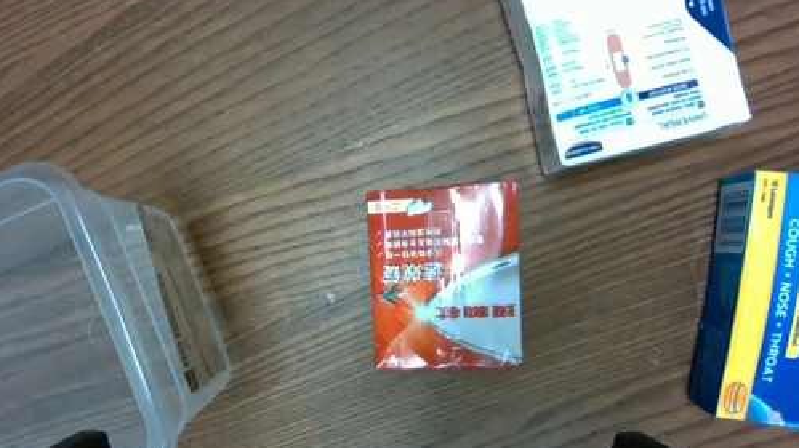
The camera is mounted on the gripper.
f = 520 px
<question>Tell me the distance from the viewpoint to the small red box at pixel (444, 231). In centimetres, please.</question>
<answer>I'd say 24.3 cm.</answer>
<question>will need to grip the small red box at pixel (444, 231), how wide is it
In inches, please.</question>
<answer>I'd say 2.7 in.</answer>
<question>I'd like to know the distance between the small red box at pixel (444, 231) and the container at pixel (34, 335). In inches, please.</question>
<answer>Somewhere around 9.9 in.</answer>
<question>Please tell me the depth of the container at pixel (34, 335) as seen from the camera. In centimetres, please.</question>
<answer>Roughly 31.2 cm.</answer>
